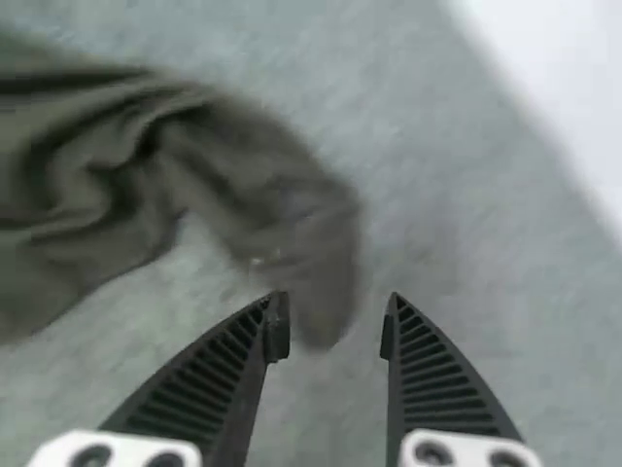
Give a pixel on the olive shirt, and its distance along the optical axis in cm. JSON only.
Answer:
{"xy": [147, 185], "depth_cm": 24.3}

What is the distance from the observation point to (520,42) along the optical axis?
12.52 inches

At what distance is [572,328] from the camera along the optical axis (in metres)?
0.369

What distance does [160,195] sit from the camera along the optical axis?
0.246 m

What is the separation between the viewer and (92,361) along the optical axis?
0.235 meters

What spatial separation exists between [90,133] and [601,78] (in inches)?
13.02

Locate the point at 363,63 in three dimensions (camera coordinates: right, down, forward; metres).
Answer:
(0.029, -0.115, 0.297)

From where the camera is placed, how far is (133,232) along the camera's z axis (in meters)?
0.240

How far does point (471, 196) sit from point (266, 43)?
0.182 meters

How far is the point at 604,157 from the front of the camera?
34.4 cm

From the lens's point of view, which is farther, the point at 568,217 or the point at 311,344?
the point at 568,217

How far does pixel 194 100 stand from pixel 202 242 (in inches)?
3.20

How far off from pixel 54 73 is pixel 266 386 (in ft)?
0.685

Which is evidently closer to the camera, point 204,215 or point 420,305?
point 204,215

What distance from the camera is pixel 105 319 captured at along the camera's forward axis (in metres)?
0.237

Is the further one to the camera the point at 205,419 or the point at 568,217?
the point at 568,217

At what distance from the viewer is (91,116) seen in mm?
233

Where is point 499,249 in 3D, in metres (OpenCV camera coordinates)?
(0.138, 0.012, 0.340)
